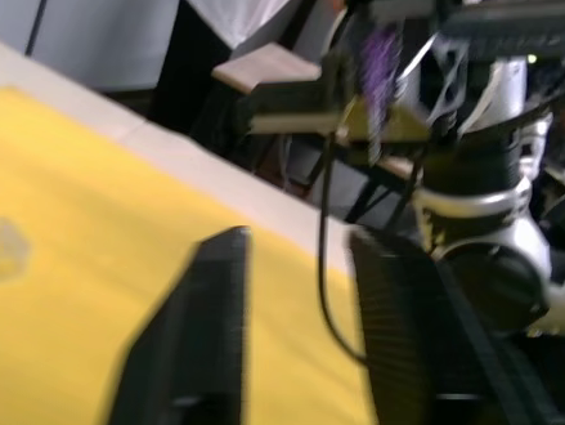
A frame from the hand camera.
Which one is deeper in the image, point 422,314 or point 97,120? Tell me briefly.
Answer:
Point 97,120, I'd say.
Which one is deeper in the image, point 19,251 or point 463,335? Tell me briefly.
Answer:
Point 19,251, I'd say.
How far from the camera would you say point 453,213 is? Tell me briefly.
Answer:
31.6 centimeters, roughly.
